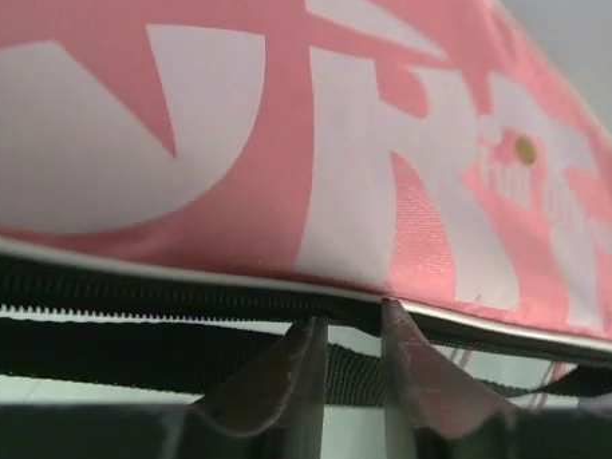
(1) Judge whether pixel (70, 213) lies more than 200 millimeters away from the camera.
A. Yes B. No
Solution: B. No
(2) Give me the range from the camera to pixel (378, 444).
A. 527 millimeters B. 755 millimeters C. 368 millimeters D. 257 millimeters
Solution: C. 368 millimeters
(3) Range to pixel (310, 383)?
A. 247 millimeters B. 148 millimeters C. 88 millimeters
Solution: C. 88 millimeters
(4) How far is pixel (275, 414) away from pixel (378, 444)?
A. 78 millimeters B. 160 millimeters C. 326 millimeters
Solution: C. 326 millimeters
